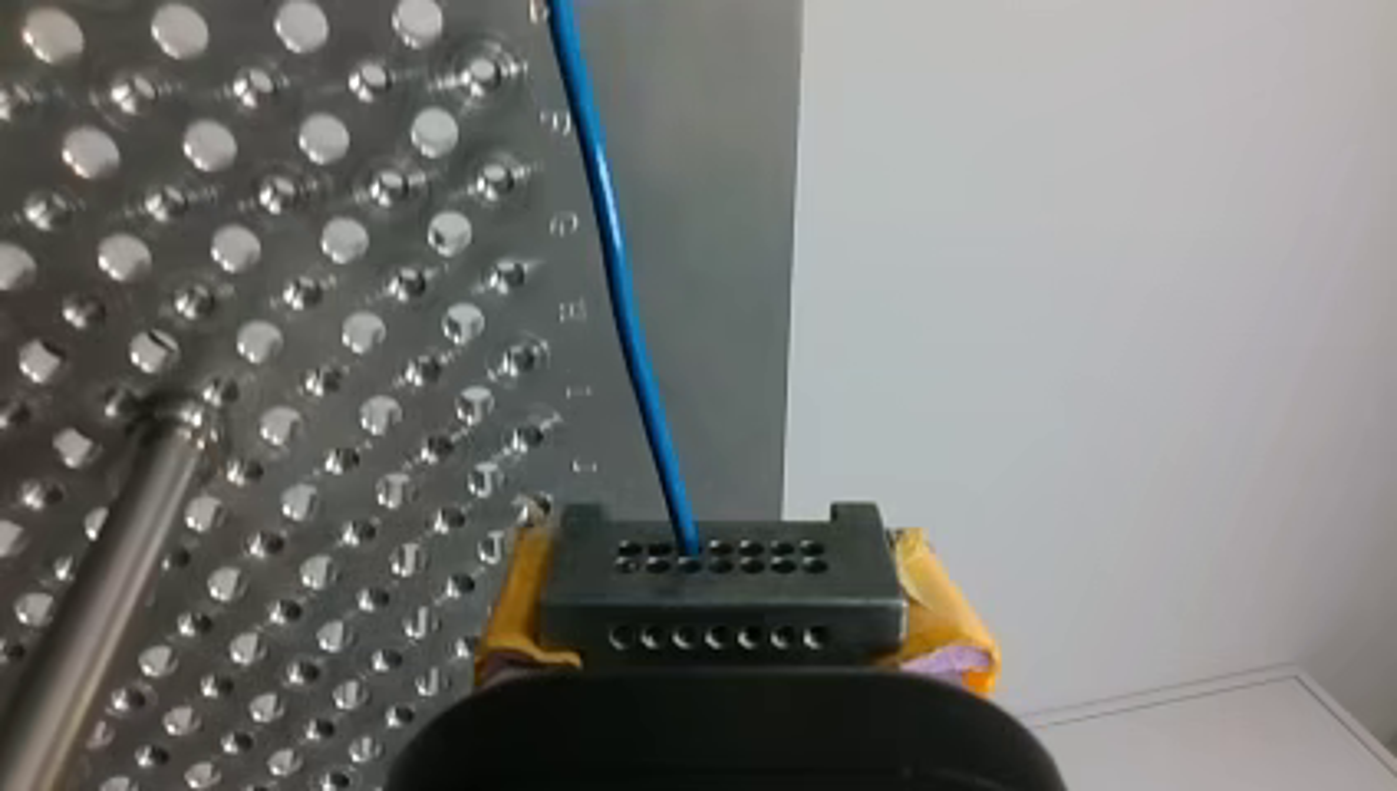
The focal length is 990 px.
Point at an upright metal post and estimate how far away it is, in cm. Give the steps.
Location: (90, 608)
Edge pixels: (67, 595), (127, 623)
Size in pixels = sqrt((127 - 67)^2 + (623 - 595)^2) = 66 px
Actual size ≈ 1.0 cm
Depth = focal length * actual size / size in pixels = 990 * 1.0 / 66 = 15.0 cm
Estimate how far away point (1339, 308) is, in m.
1.10
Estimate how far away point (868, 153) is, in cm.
87.1
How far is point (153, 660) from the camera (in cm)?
23.5
